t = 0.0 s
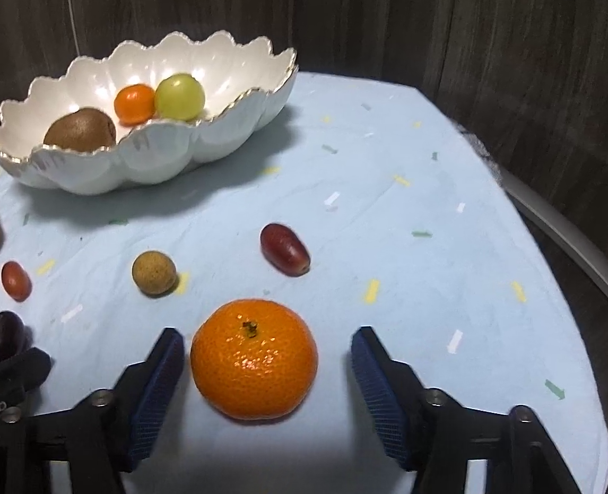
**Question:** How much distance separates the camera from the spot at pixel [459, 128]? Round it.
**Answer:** 0.33 meters.

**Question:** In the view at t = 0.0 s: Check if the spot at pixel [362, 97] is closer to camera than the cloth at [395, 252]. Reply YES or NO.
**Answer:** NO.

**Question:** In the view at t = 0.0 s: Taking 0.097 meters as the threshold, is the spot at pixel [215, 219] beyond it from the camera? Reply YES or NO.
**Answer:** YES.

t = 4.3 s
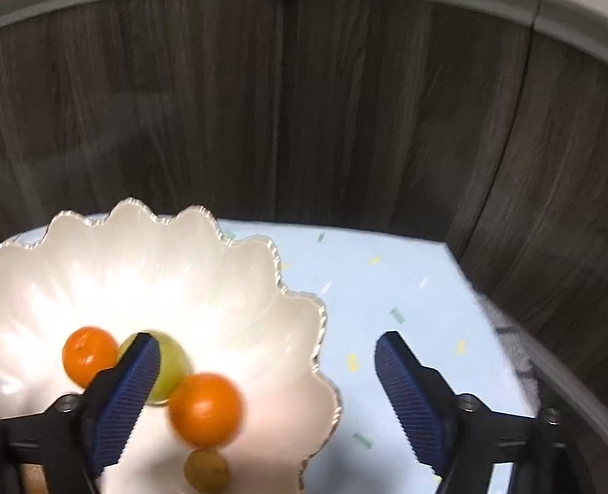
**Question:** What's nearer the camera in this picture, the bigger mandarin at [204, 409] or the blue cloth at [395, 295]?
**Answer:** The bigger mandarin.

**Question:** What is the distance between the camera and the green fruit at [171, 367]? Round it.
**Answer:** 0.17 meters.

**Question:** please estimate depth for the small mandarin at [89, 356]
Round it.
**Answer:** 0.17 meters.

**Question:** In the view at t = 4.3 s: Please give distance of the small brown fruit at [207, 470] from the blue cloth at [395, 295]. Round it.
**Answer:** 0.21 meters.

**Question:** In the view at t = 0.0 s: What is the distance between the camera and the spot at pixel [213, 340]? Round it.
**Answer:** 0.10 meters.

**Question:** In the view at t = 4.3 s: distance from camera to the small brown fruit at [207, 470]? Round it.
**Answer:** 0.14 meters.

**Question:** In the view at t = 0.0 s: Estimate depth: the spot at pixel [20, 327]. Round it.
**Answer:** 0.11 meters.

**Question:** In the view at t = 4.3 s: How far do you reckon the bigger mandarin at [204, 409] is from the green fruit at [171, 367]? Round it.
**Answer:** 0.04 meters.

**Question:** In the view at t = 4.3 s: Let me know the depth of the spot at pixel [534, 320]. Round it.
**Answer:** 0.31 meters.

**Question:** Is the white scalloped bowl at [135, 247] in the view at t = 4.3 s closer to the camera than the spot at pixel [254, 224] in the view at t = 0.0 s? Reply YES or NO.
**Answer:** NO.

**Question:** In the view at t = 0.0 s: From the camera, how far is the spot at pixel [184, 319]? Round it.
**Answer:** 0.14 meters.

